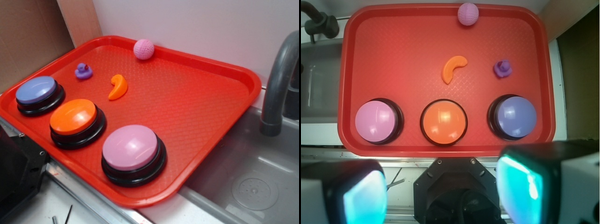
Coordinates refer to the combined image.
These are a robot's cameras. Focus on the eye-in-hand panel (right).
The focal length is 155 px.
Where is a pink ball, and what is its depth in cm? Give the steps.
Location: (467, 13)
Endpoints: (457, 14), (478, 14)
Apparent size = 478 - 457 = 21 px
Actual size ~ 4.1 cm
Depth = focal length * actual size / apparent size = 155 * 4.1 / 21 = 30.3 cm
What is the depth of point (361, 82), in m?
0.295
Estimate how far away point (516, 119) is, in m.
0.259
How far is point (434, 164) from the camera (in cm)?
26.5
